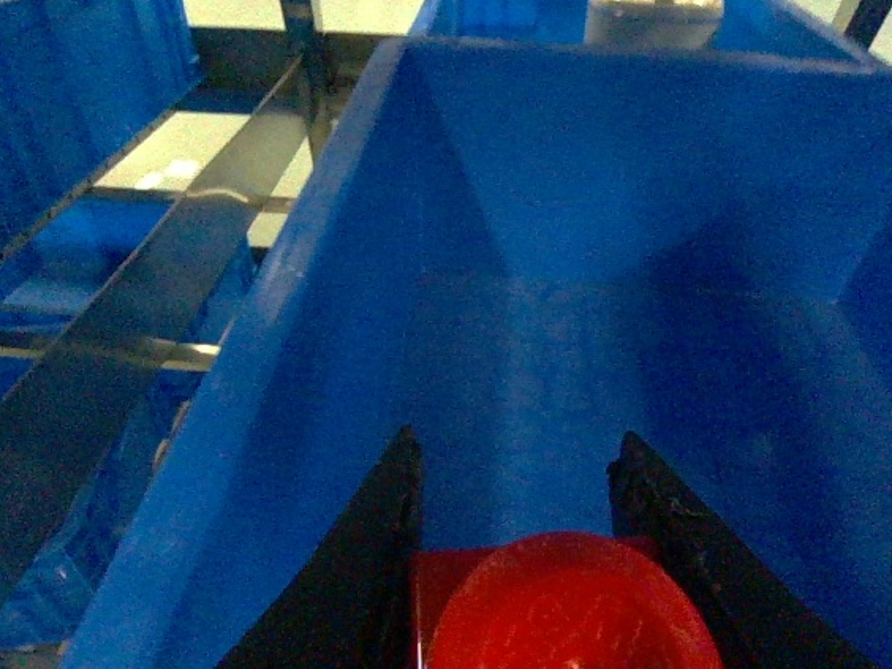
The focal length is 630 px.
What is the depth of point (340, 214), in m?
0.238
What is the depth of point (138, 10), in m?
0.669
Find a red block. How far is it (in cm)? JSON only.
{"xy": [566, 606], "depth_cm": 6.1}
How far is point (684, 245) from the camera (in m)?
0.444
